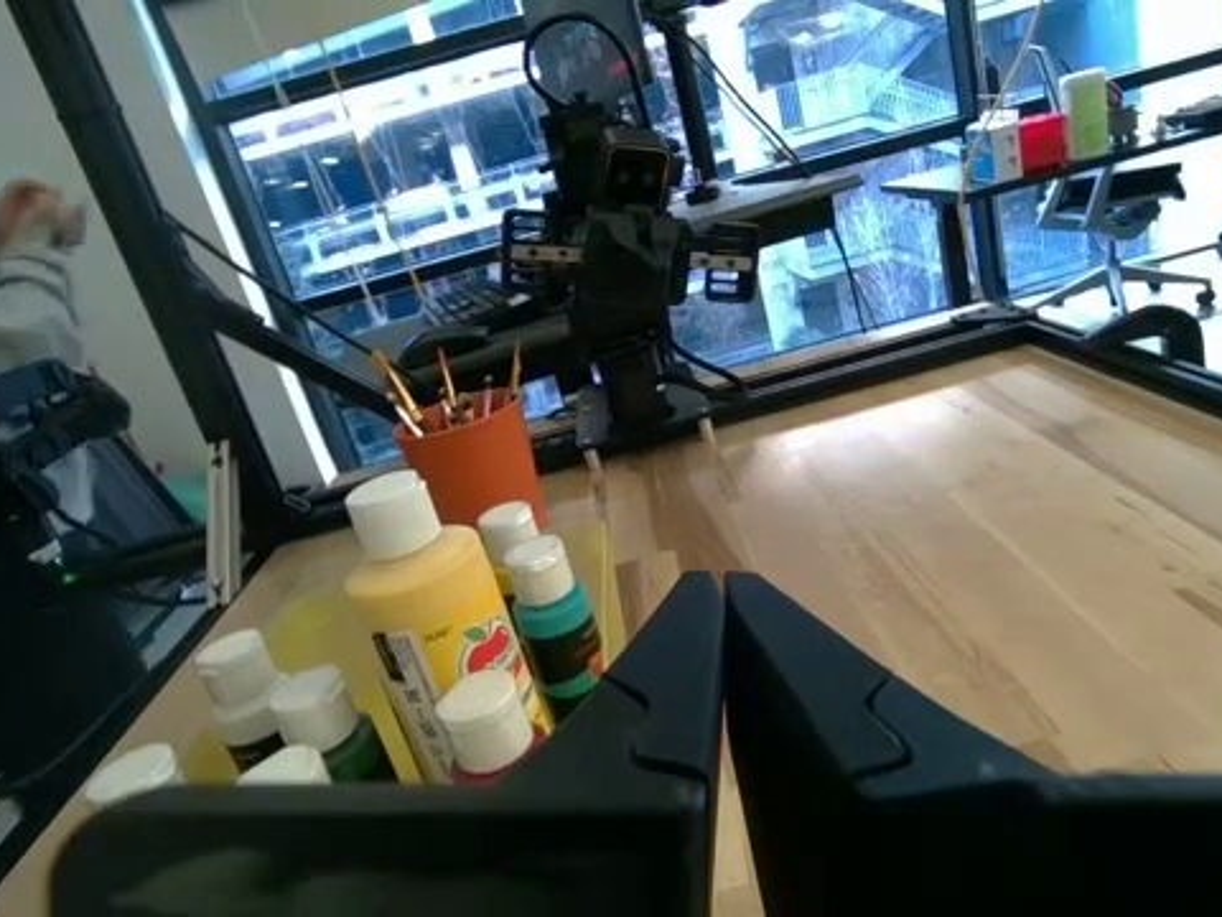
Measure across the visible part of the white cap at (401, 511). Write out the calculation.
True size ≈ 2.6 cm
Endpoints: (355, 531), (430, 500)
Apparent size = √((430 - 355)² + (531 - 500)²) = 81 px
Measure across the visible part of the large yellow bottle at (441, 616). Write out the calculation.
True size ≈ 4.4 cm
Endpoints: (374, 644), (496, 594)
Apparent size = √((496 - 374)² + (644 - 594)²) = 132 px
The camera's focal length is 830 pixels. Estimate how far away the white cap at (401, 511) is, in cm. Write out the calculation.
Distance = focal length × true size / apparent size = 830 × 2.6 / 81 = 26.6 cm
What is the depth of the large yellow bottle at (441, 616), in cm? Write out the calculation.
Distance = focal length × true size / apparent size = 830 × 4.4 / 132 = 27.7 cm
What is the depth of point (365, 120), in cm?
355.6
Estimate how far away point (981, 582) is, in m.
0.430
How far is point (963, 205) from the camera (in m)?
2.379
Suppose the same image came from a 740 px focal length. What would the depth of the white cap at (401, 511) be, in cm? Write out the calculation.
Distance = focal length × true size / apparent size = 740 × 2.6 / 81 = 23.8 cm
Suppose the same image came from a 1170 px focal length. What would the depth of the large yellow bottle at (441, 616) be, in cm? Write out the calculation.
Distance = focal length × true size / apparent size = 1170 × 4.4 / 132 = 39.0 cm
